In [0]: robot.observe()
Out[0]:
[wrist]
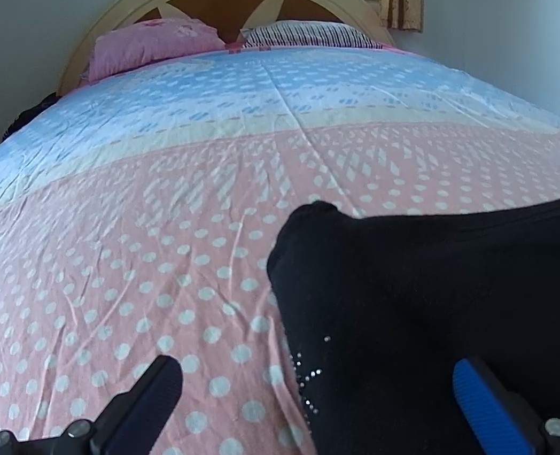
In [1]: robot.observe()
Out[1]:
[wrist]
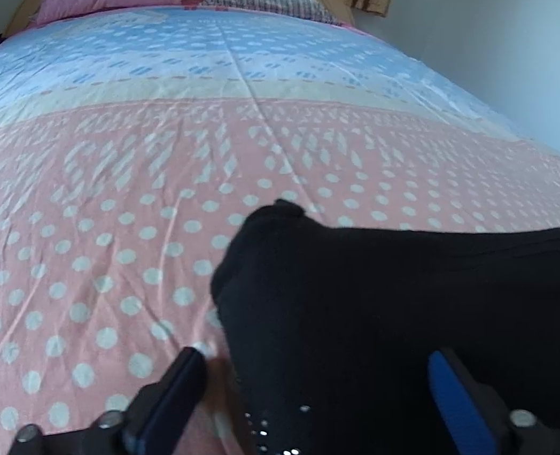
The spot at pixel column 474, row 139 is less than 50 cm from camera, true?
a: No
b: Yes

b: Yes

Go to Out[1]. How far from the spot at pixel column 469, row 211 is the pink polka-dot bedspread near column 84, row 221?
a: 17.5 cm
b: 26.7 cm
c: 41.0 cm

b: 26.7 cm

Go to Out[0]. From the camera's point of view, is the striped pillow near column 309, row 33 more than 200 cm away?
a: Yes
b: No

b: No

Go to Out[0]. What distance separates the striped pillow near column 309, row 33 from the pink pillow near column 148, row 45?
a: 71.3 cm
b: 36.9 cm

a: 71.3 cm

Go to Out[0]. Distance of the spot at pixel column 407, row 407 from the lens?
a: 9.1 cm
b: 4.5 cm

a: 9.1 cm

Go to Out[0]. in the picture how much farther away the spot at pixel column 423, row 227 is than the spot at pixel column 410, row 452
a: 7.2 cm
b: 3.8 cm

a: 7.2 cm

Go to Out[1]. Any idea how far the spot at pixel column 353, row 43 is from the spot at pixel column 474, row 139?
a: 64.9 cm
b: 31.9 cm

a: 64.9 cm

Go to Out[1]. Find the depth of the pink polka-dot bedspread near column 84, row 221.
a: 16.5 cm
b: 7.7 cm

a: 16.5 cm

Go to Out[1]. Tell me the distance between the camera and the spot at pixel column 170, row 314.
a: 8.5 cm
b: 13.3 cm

b: 13.3 cm

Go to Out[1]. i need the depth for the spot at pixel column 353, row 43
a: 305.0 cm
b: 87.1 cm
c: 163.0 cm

b: 87.1 cm

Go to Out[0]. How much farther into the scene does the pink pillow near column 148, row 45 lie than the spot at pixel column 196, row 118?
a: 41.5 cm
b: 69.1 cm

b: 69.1 cm

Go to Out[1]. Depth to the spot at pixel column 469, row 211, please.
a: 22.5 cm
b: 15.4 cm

a: 22.5 cm

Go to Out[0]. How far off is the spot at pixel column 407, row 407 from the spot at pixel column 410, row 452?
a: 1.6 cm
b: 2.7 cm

a: 1.6 cm

